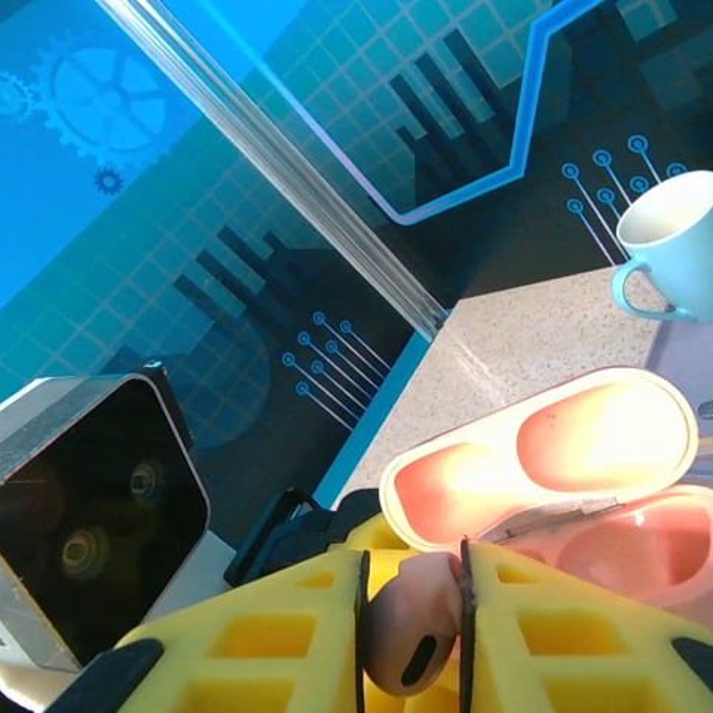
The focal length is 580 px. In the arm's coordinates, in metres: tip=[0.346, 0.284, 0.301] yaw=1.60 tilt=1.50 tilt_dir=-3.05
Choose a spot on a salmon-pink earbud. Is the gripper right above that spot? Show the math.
Salmon-pink earbud: at (406, 632)
Spot straight below the gripper: below the picture
Gap right in the picture ≈ 0.004 m
Gap up in the picture ≈ -0.013 m (measured in the arm's xy plane; from this camera angle, the point appears above the landing spot)
Picture right, in the arm's axes = (cos(yaw), sin(yaw)) = (cos(1.60), sin(1.60)) = (-0.029, 1.000)
Picture up, in the arm's axes = (-sin(yaw), cos(yaw)) = (-1.000, -0.029)
Move = gap right * picture right + gap up * picture up = 0.004 * (-0.029, 1.000) + (-0.013) * (-1.000, -0.029) = (0.013, 0.004) m
Target = tip + move = (0.346, 0.284) + (0.013, 0.004) = (0.359, 0.288) m
Distance to move = sqrt(0.013^2 + 0.004^2) = 0.014 m
Lined up (within 0.02 m)? 0.014 < 0.02, so yes
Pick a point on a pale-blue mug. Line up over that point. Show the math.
Pale-blue mug: at (685, 245)
Spot straight below the gripper: below the picture
Gap right in the picture ≈ 0.111 m
Gap up in the picture ≈ 0.348 m
Picture right, in the arm's axes = (cos(yaw), sin(yaw)) = (cos(1.60), sin(1.60)) = (-0.029, 1.000)
Picture up, in the arm's axes = (-sin(yaw), cos(yaw)) = (-1.000, -0.029)
Move = gap right * picture right + gap up * picture up = 0.111 * (-0.029, 1.000) + 0.348 * (-1.000, -0.029) = (-0.351, 0.101) m
Target = tip + move = (0.346, 0.284) + (-0.351, 0.101) = (-0.005, 0.385) m
Distance to move = sqrt((-0.351)^2 + 0.101^2) = 0.365 m
Already lined up (within 0.02 m)? 0.365 >= 0.02, so no
